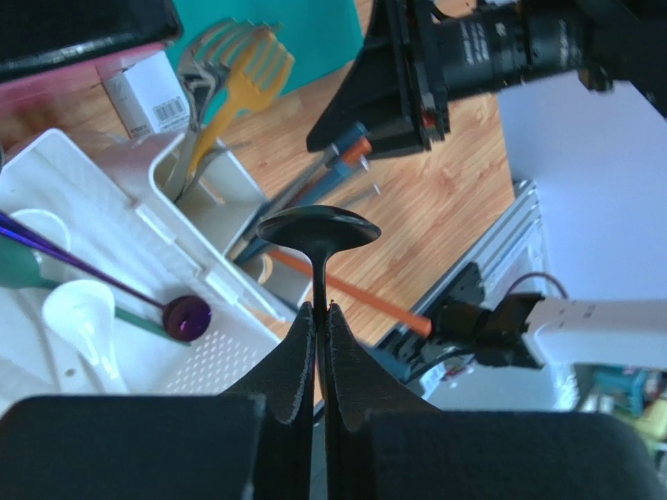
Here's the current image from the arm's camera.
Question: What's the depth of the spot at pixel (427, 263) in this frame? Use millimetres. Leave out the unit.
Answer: 605

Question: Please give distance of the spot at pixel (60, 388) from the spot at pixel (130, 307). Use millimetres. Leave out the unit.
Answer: 74

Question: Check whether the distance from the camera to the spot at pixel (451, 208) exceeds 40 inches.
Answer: No

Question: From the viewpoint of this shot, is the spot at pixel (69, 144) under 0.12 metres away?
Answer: No

